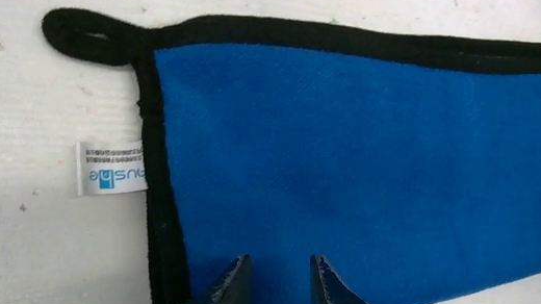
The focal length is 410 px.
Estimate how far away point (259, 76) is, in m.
0.178
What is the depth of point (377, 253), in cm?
20.6
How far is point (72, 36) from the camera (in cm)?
15.2
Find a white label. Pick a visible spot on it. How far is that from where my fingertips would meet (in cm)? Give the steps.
Where the fingertips would meet: at (281, 263), depth ~ 14.8 cm
White label: at (110, 167), depth ~ 16.1 cm
Ahead = object depth - fingertip depth = 16.1 - 14.8 = 1.3 cm
Right of the fingertips ~ -6.9 cm
Down from the fingertips ~ -3.6 cm
Total distance = sqrt(ahead**2 + right**2 + down**2) = sqrt(1.3**2 + (-6.9)**2 + (-3.6)**2) = 7.9 cm
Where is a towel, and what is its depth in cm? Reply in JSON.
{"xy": [381, 172], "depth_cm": 20.6}
